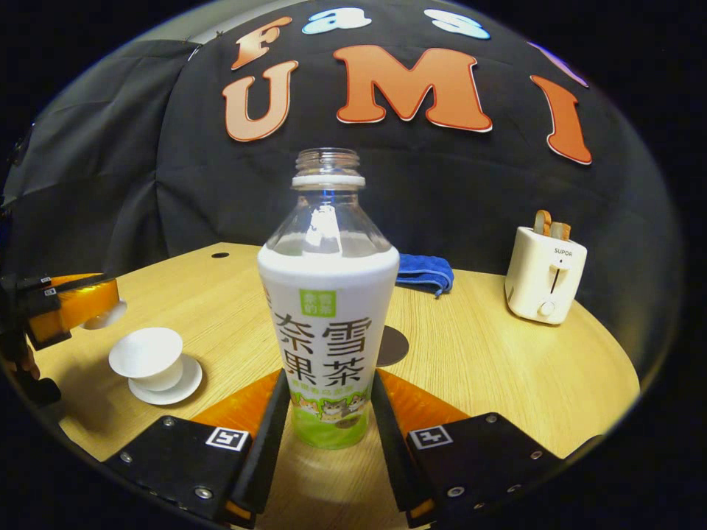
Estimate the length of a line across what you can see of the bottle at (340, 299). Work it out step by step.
Real size ≈ 4.8 cm
Edges: (262, 285), (386, 308)
Apparent size = sqrt((386 - 262)^2 + (308 - 285)^2) = 126 px
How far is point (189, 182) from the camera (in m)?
0.648
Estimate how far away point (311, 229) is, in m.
0.082
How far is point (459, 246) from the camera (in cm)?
46.9
